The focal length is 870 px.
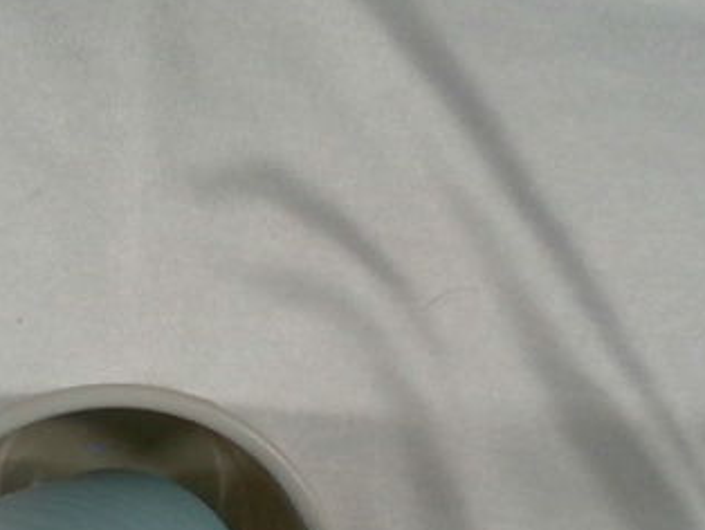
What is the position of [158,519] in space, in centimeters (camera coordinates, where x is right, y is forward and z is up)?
(-3.9, 16.6, -5.0)

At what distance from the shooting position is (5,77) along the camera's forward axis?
248mm

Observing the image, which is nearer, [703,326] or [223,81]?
[223,81]

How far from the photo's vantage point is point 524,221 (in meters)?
0.29

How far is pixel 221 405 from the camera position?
25.2 cm

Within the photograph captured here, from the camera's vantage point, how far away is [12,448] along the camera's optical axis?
0.23 m

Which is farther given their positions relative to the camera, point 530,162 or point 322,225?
point 530,162

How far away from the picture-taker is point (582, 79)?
29.8cm

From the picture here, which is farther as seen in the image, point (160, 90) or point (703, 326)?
point (703, 326)

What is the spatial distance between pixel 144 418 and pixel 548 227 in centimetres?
14.2

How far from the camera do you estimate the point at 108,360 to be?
0.25m

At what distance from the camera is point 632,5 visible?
0.30m

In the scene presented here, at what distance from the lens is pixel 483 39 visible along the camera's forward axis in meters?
0.29

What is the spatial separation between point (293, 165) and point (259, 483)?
3.80 inches

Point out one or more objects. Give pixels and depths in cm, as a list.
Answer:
- white mug (281, 483): 25.1 cm
- cloth (578, 147): 29.5 cm

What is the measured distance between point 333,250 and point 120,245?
6.4cm

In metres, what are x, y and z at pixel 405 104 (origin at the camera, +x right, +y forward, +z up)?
(0.016, 0.280, 0.049)

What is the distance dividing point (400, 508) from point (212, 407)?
6.8cm
